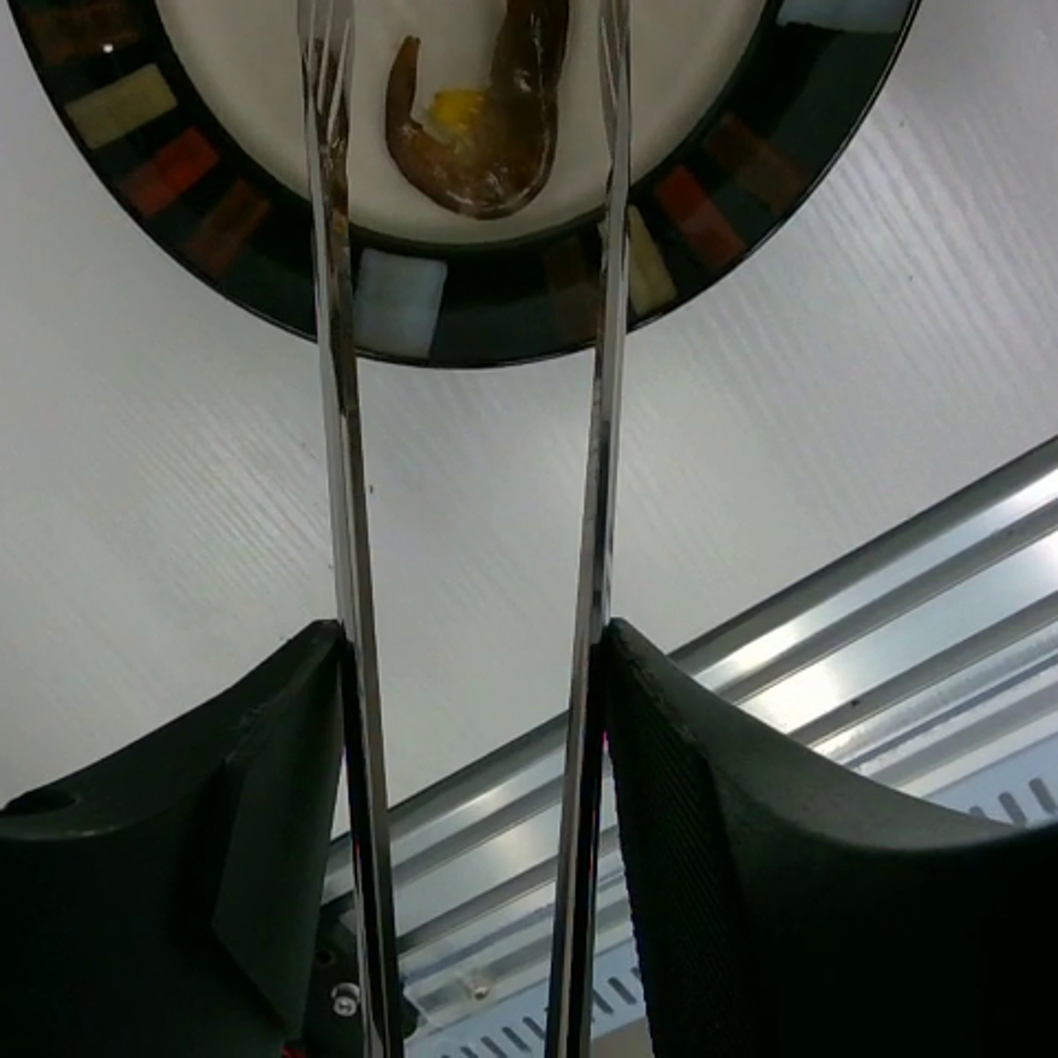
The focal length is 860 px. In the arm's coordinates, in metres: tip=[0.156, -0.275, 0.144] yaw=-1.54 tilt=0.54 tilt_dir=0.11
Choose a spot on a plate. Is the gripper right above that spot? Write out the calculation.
Plate: pixel (175, 93)
Going straight down, the gripper lands at: (494, 454)
Gap right in the image ≈ -0.083 m
Gap up in the image ≈ 0.103 m
Image right, in the arm's axes = (cos(yaw), sin(yaw)) = (cos(-1.54), sin(-1.54)) = (0.031, -1.000)
Image up, in the arm's axes = (-sin(yaw), cos(yaw)) = (1.000, 0.031)
Move = gap right * image right + gap up * image up = -0.083 * (0.031, -1.000) + 0.103 * (1.000, 0.031) = (0.100, 0.086) m
New position = tip + move = (0.156, -0.275) + (0.100, 0.086) = (0.256, -0.189) m
Length of the move = sqrt(0.100^2 + 0.086^2) = 0.132 m
Lined up (within 0.02 m)? 0.132 >= 0.02, so no
